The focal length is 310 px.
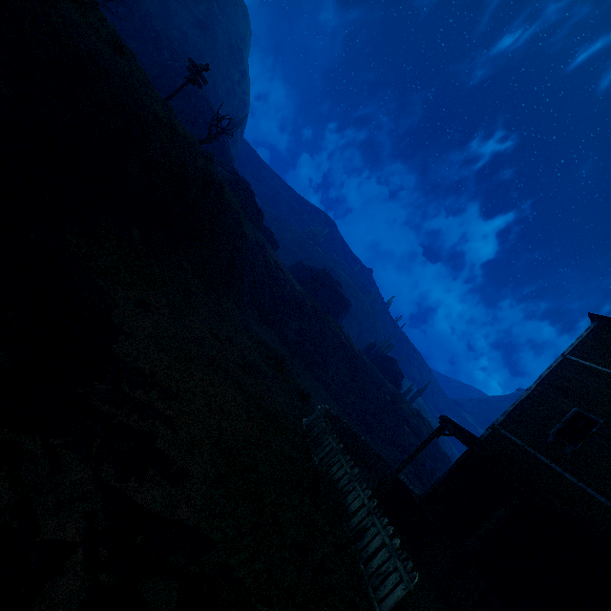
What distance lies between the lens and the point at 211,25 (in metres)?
44.7

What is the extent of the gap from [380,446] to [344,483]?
19062mm

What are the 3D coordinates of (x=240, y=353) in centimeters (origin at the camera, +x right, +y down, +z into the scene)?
(-251, 185, 1173)

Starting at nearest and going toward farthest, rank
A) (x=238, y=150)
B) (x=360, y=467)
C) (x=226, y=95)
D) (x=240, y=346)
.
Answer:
(x=240, y=346) < (x=360, y=467) < (x=226, y=95) < (x=238, y=150)

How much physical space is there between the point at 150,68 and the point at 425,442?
132 ft

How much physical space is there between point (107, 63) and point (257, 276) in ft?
56.7

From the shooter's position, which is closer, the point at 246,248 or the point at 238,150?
the point at 246,248

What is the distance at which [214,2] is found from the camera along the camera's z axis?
49500mm

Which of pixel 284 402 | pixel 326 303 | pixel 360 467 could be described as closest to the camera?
pixel 284 402

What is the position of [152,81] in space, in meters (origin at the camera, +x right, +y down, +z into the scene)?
(-15.43, -22.55, 30.77)

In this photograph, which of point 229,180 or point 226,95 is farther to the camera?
point 226,95

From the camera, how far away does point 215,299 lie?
1388cm

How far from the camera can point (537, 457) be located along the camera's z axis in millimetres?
10359

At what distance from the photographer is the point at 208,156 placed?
1686 centimetres

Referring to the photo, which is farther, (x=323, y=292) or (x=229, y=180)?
(x=323, y=292)

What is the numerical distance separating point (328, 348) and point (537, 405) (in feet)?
58.4

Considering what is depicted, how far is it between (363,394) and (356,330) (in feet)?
108

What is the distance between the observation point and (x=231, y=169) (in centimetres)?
3297

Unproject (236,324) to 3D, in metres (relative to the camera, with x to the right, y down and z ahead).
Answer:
(-3.41, 0.92, 15.07)

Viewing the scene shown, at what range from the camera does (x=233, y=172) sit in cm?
3281

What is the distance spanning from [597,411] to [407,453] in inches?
718

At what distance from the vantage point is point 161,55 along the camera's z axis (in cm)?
3175

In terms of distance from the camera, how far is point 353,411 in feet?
87.6
